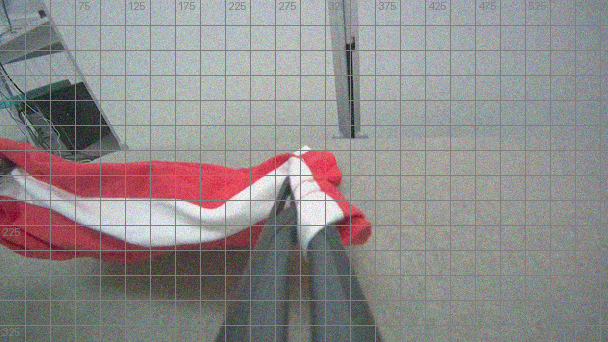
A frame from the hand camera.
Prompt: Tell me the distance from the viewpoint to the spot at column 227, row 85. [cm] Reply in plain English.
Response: The estimated depth of the spot at column 227, row 85 from the camera is 72.1 centimetres.

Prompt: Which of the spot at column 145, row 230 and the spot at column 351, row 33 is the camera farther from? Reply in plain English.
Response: Depth comparison of the spot at column 145, row 230 and the spot at column 351, row 33: the farther is the spot at column 351, row 33.

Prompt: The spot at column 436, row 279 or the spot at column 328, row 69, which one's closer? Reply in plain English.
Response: The spot at column 328, row 69 and the spot at column 436, row 279 differ in depth, and the closer of them is the spot at column 436, row 279.

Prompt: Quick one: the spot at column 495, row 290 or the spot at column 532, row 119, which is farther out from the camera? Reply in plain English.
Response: Of the spot at column 532, row 119 and the spot at column 495, row 290, the more distant from the viewpoint is the spot at column 532, row 119.

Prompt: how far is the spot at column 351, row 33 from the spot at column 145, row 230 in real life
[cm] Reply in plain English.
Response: A string stretched from the spot at column 145, row 230 to the spot at column 351, row 33 would measure 60.9 centimetres.

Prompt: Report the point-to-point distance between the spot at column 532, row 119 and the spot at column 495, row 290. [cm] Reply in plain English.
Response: The vector from the spot at column 532, row 119 to the spot at column 495, row 290 has a length of 61.2 centimetres.

